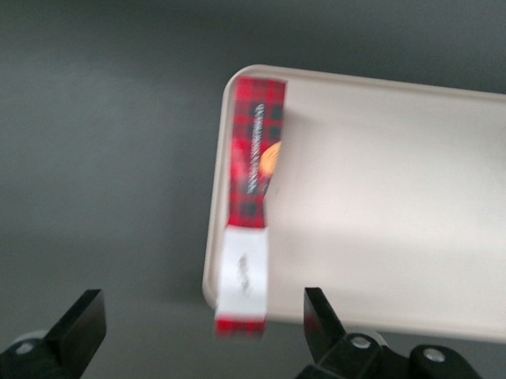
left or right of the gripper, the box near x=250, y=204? right
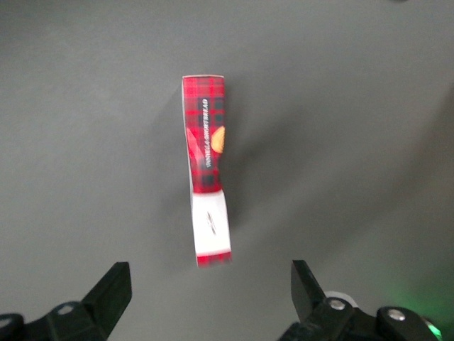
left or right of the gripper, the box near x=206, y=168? left
